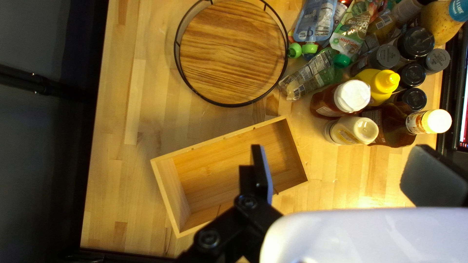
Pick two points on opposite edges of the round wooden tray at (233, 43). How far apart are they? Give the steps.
True size ≈ 22.9 cm
Opposite edges: (190, 21), (274, 85)
Apparent size = √((274 − 190)² + (85 − 21)²) = 106 px
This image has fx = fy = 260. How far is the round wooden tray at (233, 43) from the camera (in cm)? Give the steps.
Depth = focal length × true size / apparent size = 260 × 22.9 / 106 = 56.2 cm
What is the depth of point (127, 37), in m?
0.582
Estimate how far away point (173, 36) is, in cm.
58.0
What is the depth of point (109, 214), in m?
0.576
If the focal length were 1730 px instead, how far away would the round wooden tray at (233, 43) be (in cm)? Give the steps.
Depth = focal length × true size / apparent size = 1730 × 22.9 / 106 = 373.7 cm
